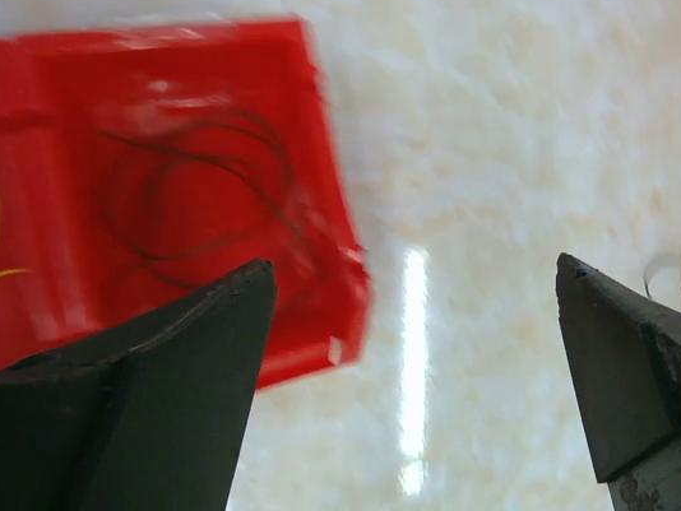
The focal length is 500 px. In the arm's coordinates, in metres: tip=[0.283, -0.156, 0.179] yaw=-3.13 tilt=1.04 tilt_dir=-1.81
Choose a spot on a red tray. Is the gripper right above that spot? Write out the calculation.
Red tray: at (117, 221)
Spot straight below the gripper: (335, 268)
Gap right in the picture ~ -0.106 m
Gap up in the picture ~ 0.025 m
Picture right, in the arm's axes = (cos(yaw), sin(yaw)) = (cos(-3.13), sin(-3.13)) = (-1.000, -0.012)
Picture up, in the arm's axes = (-sin(yaw), cos(yaw)) = (0.012, -1.000)
Move = gap right * picture right + gap up * picture up = -0.106 * (-1.000, -0.012) + 0.025 * (0.012, -1.000) = (0.106, -0.024) m
Goal = tip + move = (0.283, -0.156) + (0.106, -0.024) = (0.389, -0.180) m
Length of the move = sqrt(0.106**2 + (-0.024)**2) = 0.109 m
Lined up (within 0.02 m)? 0.109 >= 0.02, so no
